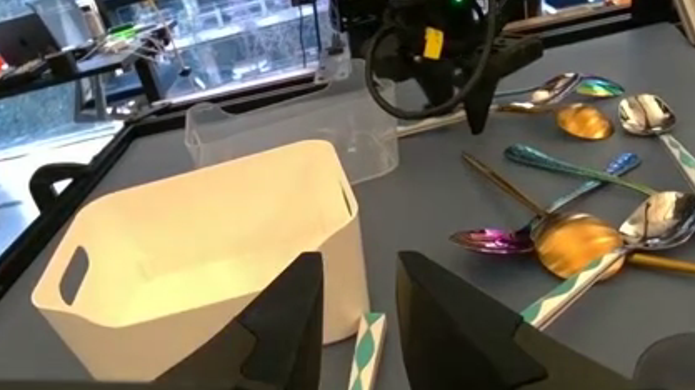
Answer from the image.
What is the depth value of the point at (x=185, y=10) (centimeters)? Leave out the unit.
334.2
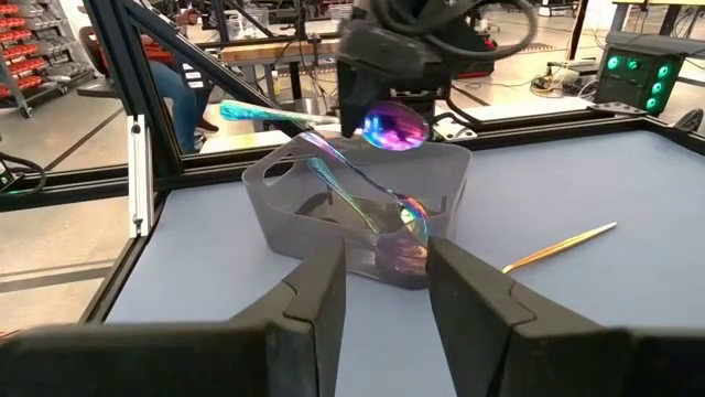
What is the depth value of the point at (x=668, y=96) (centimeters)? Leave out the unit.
275.1
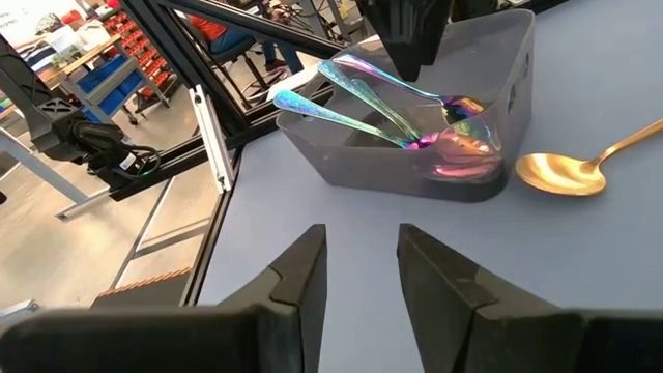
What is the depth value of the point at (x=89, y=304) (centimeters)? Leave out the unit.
190.4
